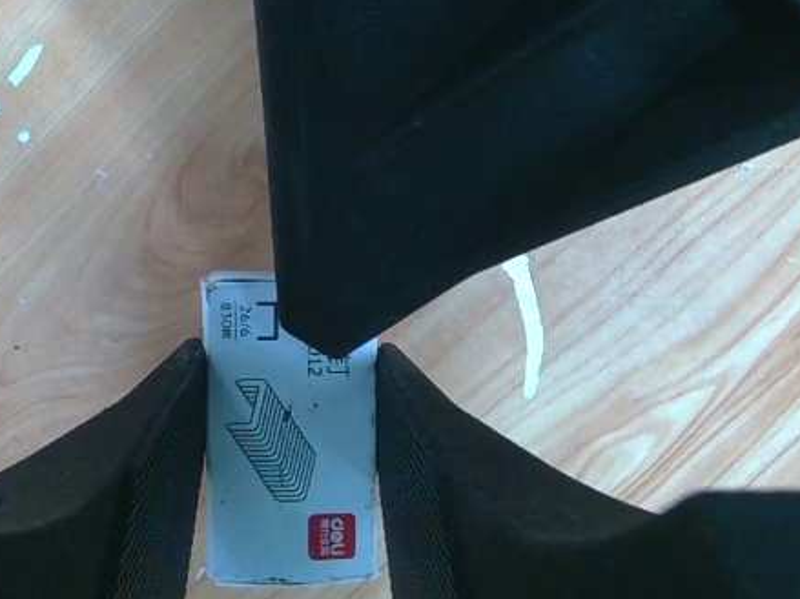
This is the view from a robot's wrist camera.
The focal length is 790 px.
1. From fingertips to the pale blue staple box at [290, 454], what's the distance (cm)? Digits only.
1.9
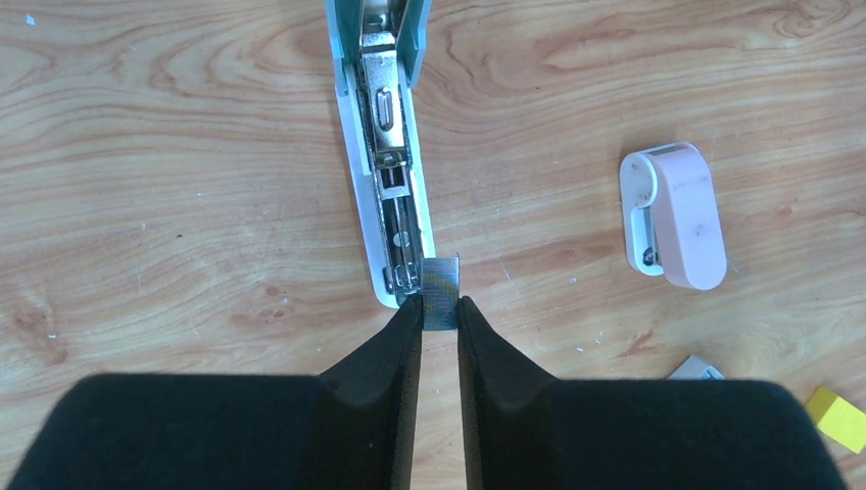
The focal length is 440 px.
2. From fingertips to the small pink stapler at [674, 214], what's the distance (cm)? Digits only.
11.4
